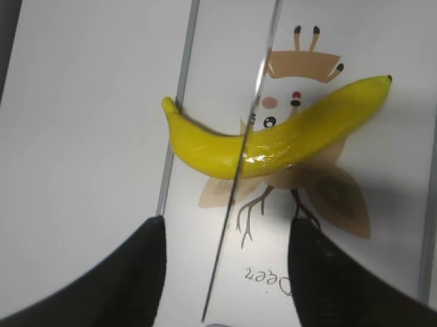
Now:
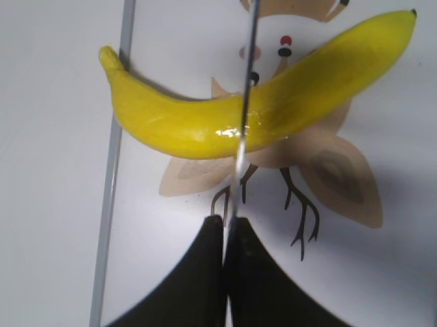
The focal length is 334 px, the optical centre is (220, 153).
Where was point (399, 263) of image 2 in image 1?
[384, 268]
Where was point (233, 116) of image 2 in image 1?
[255, 148]
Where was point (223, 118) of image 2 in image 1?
[247, 149]
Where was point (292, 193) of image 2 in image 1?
[300, 208]
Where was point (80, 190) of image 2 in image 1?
[139, 201]
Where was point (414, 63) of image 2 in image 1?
[393, 113]
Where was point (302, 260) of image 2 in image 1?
hidden
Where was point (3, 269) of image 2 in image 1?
[77, 260]
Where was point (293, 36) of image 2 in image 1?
[302, 92]
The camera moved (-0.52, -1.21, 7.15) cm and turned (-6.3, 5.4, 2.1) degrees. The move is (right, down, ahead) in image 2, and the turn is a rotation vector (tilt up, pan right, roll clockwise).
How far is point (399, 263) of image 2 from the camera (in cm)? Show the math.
In image 1: (384, 268)
Lens distortion: small
Corrected for the turn = (384, 268) rotated by (6.3, -5.4, -2.1) degrees = (346, 220)
Parallax in x = 346 - 399 = -53 px
Pixels from centre = 346 - 220 = 126 px
Depth = (focal length * move right - pixels from centre * move ahead) / parallax = (334 * (-0.52) - 126 * 7.15) / (-53) = (-173.68 - 900.9) / (-53) = -1074.58 / (-53) = 20.3 cm
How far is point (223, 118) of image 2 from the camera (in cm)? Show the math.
In image 1: (247, 149)
Lens distortion: small
Corrected for the turn = (247, 149) rotated by (6.3, -5.4, -2.1) degrees = (215, 112)
Parallax in x = 215 - 223 = -8 px, too small to triangulate
Depth: about 18.1 cm
